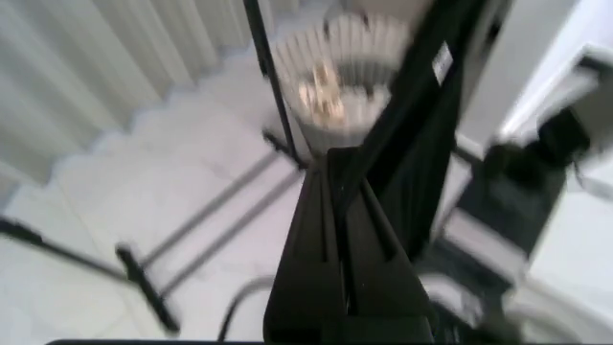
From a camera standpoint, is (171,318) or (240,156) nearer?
(171,318)

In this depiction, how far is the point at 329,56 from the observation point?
1.071 meters

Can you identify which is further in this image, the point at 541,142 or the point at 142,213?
the point at 142,213

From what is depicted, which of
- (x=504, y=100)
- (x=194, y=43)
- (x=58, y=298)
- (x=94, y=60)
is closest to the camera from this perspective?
(x=504, y=100)

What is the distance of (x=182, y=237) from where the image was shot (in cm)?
115.0

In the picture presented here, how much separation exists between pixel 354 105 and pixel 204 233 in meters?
0.714

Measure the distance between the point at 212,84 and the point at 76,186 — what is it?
0.771 meters

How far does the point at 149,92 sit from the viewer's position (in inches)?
57.25

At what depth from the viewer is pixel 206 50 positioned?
1530 mm

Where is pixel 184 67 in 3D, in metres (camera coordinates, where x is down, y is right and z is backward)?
(-0.517, -0.568, -1.470)

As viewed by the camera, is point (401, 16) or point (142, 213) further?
point (401, 16)

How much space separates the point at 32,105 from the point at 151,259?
0.751m

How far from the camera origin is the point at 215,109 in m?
1.500

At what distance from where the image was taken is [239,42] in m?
1.662

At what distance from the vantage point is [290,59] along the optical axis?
1.036 meters

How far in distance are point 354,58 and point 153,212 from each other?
96.2 centimetres

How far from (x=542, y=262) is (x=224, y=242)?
1035 mm

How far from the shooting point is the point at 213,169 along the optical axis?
1311 millimetres

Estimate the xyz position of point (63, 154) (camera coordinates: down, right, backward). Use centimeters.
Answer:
(-9.9, -109.1, -139.8)

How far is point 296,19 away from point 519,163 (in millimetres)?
1601

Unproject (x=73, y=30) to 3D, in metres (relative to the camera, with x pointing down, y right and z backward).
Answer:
(-0.544, -0.856, -1.139)

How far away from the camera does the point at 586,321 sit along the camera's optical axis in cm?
87.5

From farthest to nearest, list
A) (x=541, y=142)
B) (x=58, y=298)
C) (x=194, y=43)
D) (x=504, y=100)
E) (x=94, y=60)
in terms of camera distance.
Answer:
(x=194, y=43) → (x=94, y=60) → (x=58, y=298) → (x=504, y=100) → (x=541, y=142)
